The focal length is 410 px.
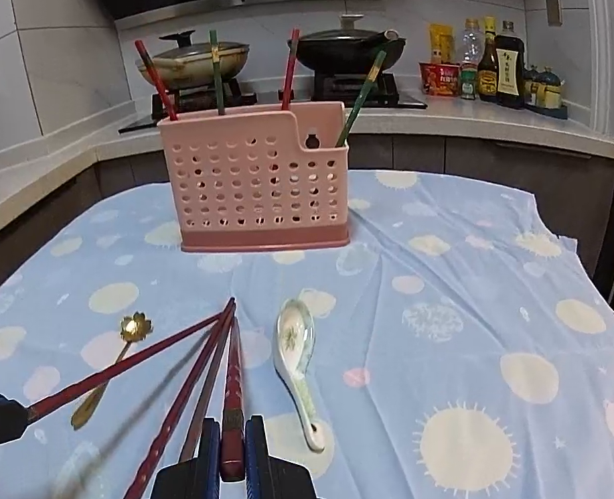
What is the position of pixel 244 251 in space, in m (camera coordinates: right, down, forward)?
(-0.066, 0.002, 0.439)

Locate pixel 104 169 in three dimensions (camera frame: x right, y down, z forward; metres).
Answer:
(-0.475, -0.211, 0.908)

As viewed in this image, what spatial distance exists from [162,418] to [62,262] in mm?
310

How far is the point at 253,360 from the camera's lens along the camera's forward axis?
0.29m

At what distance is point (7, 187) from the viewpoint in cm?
66.5

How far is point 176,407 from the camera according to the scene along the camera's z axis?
24.7 cm

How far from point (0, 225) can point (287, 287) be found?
522 mm

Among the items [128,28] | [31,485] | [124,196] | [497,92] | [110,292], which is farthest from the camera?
[128,28]

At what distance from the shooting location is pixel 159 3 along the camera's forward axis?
115.7 cm

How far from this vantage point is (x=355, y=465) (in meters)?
0.21

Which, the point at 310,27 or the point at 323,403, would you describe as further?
the point at 310,27

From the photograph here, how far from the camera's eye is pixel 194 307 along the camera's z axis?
0.35 meters

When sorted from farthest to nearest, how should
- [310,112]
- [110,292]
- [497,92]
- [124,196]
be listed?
[497,92]
[124,196]
[310,112]
[110,292]

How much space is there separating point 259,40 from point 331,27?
246 millimetres

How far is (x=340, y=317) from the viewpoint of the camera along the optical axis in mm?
332

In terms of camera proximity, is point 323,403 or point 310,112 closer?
point 323,403

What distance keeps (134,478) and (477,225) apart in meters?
0.46

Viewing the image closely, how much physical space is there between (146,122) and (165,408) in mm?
963

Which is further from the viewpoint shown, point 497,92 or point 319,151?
point 497,92

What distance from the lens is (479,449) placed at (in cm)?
21.4

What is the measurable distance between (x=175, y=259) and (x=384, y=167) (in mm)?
599

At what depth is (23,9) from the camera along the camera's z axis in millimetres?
736

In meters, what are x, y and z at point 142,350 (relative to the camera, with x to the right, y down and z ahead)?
(-0.118, 0.071, 0.277)
